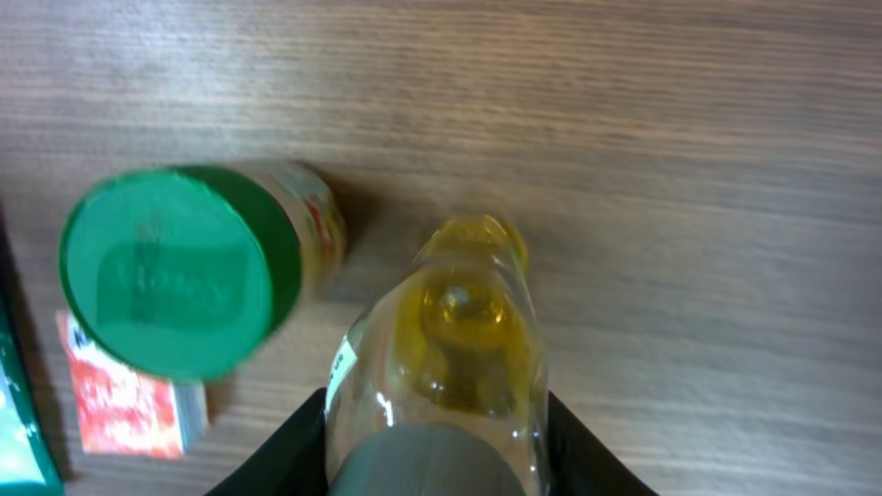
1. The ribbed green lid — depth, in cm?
12.7
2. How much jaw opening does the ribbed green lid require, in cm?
6.9
